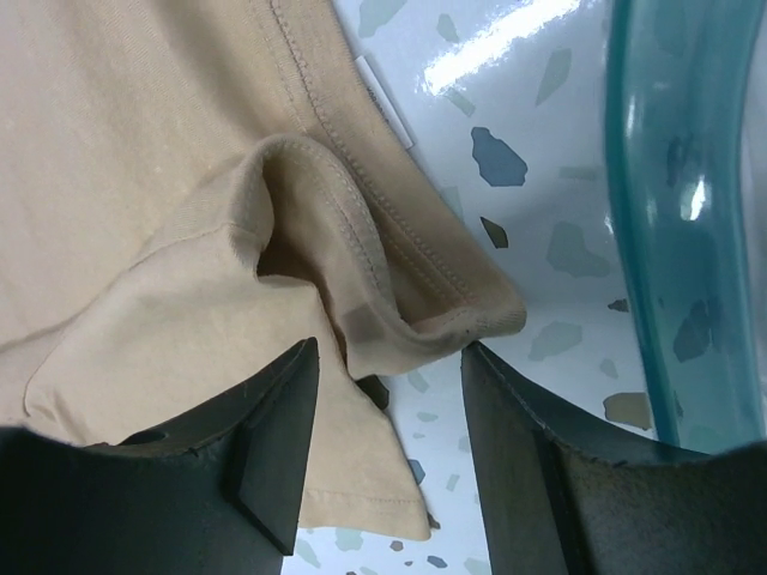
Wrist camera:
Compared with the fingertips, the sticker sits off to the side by 0.004 metres to the left.
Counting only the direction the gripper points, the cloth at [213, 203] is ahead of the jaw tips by 0.036 metres.
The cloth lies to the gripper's left.
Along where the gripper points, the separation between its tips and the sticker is 0.060 metres.
